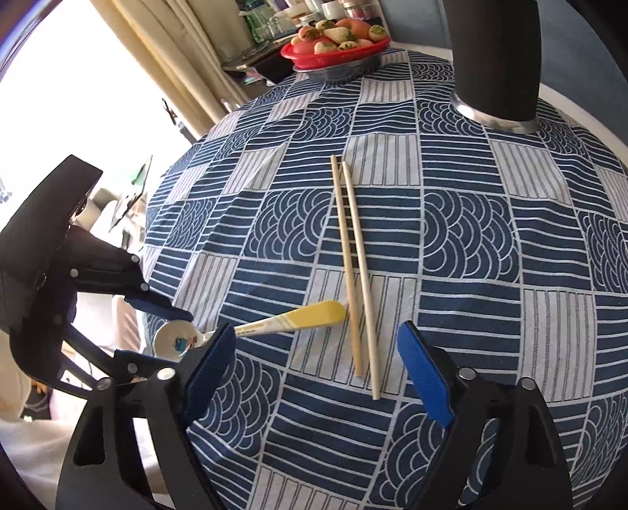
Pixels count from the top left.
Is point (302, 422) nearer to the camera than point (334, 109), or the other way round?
Point (302, 422)

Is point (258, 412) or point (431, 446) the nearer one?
Point (431, 446)

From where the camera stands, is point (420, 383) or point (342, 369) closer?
Point (420, 383)

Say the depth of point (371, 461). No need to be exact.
10 cm

